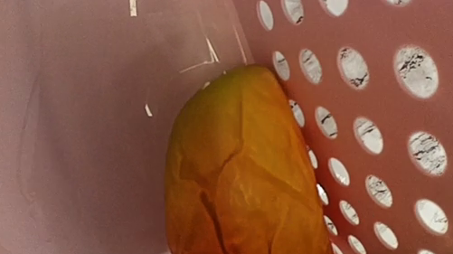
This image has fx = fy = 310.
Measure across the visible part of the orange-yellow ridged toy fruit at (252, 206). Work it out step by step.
True span ≈ 4.0 cm
Edge pixels: (166, 227), (316, 192)
Span in the image = √((316 - 166)² + (227 - 192)²) = 154 px
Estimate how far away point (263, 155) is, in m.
0.07
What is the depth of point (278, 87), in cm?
8.3
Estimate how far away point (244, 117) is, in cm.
7.4
